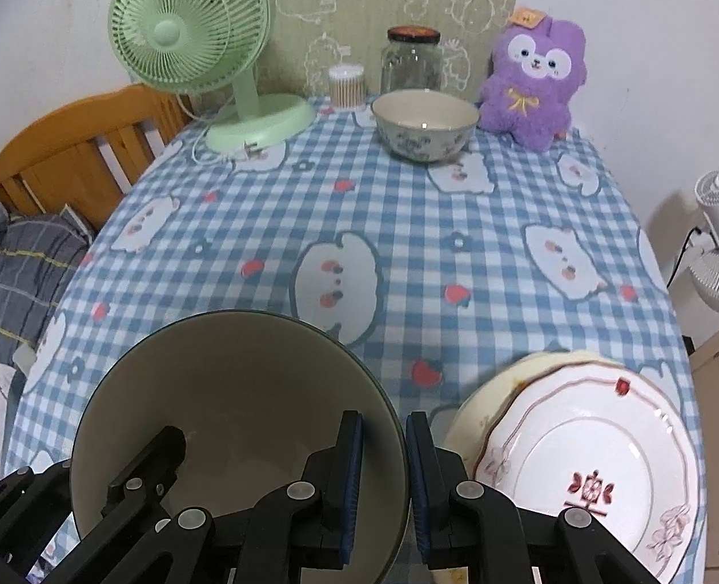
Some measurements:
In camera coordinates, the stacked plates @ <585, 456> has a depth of 17.8 cm.
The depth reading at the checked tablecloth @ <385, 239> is 33.3 cm.
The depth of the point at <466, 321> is 27.6 cm.
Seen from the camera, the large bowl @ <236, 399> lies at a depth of 14.9 cm.
